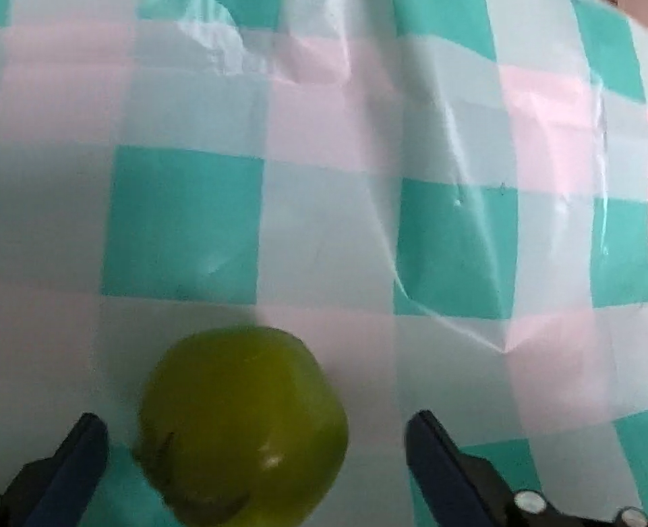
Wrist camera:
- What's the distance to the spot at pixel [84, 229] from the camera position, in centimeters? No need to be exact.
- 13 cm
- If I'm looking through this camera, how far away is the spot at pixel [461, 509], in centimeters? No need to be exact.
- 8 cm
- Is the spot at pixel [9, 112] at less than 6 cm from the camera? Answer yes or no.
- no
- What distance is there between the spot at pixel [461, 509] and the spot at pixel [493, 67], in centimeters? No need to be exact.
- 16 cm
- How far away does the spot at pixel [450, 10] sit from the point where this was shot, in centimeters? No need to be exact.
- 14 cm
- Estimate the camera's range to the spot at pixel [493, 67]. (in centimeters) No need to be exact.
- 15 cm
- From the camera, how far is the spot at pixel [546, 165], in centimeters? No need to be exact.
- 16 cm
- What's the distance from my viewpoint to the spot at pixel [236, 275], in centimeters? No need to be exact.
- 15 cm
